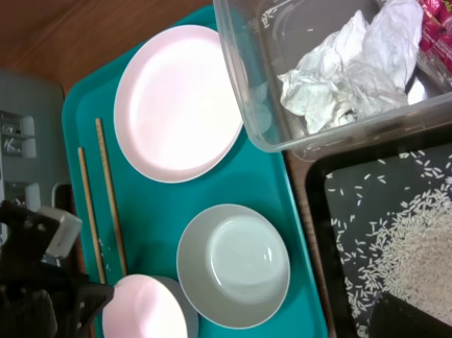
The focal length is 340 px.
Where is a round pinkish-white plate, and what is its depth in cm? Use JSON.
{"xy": [176, 114], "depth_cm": 41.4}
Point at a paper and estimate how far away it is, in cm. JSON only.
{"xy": [336, 98], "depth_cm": 30.5}
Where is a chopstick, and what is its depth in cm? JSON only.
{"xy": [100, 130], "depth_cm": 47.5}
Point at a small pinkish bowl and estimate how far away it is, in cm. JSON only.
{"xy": [148, 317], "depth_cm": 41.4}
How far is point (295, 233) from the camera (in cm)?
33.7
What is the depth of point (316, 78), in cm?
30.3
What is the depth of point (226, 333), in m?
0.37
